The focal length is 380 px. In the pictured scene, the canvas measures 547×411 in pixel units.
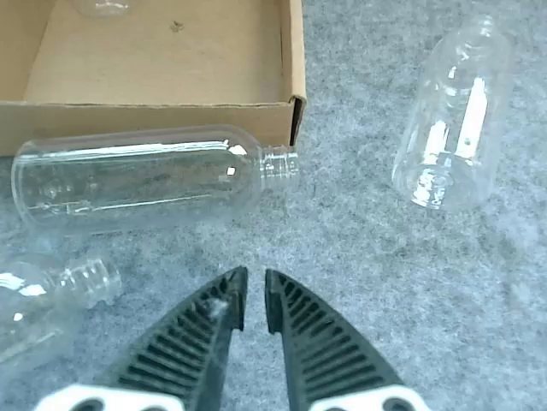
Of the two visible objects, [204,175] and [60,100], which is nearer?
[204,175]

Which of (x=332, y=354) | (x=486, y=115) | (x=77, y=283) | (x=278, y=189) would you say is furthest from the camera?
(x=486, y=115)

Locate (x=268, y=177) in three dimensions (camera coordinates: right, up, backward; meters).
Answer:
(-0.006, 0.012, -0.164)

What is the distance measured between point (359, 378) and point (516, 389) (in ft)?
0.35

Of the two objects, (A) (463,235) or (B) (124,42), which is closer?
(A) (463,235)

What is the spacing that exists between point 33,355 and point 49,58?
0.16 m

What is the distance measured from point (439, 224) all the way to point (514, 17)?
0.17 m

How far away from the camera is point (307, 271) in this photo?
16.7cm

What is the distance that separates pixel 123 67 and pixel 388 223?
16.6cm

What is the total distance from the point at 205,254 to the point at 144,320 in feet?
0.12

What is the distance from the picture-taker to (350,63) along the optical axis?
224 mm

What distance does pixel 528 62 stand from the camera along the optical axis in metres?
0.23

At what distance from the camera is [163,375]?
0.08 meters

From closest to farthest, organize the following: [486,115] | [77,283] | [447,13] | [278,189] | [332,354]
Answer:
[332,354] < [77,283] < [278,189] < [486,115] < [447,13]

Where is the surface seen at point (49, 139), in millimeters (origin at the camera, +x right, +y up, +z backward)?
(-96, 27, -159)

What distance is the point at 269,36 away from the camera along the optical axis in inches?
9.03

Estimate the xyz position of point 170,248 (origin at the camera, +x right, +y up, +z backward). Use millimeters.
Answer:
(-50, -19, -169)

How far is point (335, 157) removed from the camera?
7.61 inches

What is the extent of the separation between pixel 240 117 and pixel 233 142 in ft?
0.04

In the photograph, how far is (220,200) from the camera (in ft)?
0.57

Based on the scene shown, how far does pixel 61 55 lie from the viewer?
21.8 centimetres

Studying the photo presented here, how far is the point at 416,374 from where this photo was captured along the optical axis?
0.15 m

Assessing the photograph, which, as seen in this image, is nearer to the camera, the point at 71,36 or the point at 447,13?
the point at 71,36
